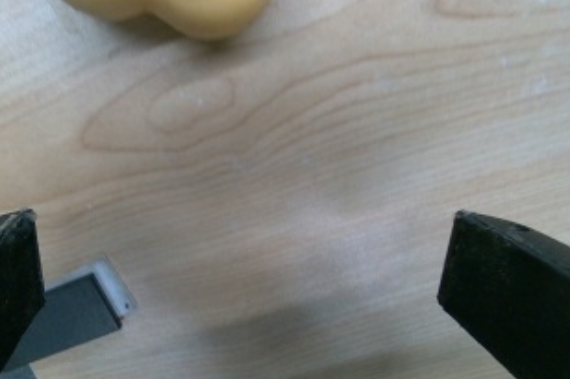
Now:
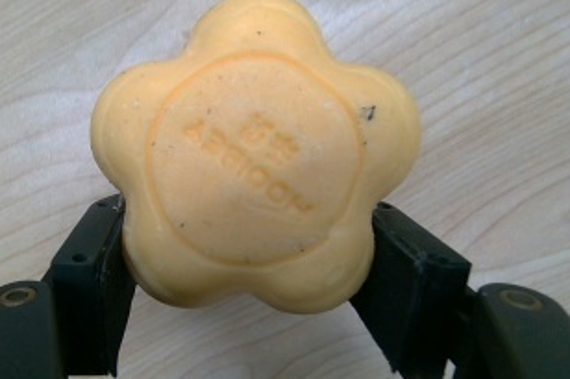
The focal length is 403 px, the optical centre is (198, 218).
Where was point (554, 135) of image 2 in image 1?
out of view
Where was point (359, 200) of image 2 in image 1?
moved
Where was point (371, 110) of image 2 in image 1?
out of view
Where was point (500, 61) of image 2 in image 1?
out of view
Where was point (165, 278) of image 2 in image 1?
moved
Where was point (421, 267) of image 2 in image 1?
on the gripper
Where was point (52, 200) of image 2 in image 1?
out of view
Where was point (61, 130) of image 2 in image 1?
out of view
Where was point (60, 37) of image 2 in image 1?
out of view
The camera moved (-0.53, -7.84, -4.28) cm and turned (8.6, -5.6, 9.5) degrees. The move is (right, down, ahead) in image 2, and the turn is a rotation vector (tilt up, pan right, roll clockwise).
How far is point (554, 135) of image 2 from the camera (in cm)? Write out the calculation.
In image 1: out of view, so can't triangulate
Depth by eye ≈ 13.1 cm
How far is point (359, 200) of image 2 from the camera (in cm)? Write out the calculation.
In image 1: it moved, so can't triangulate
Depth by eye ≈ 6.2 cm
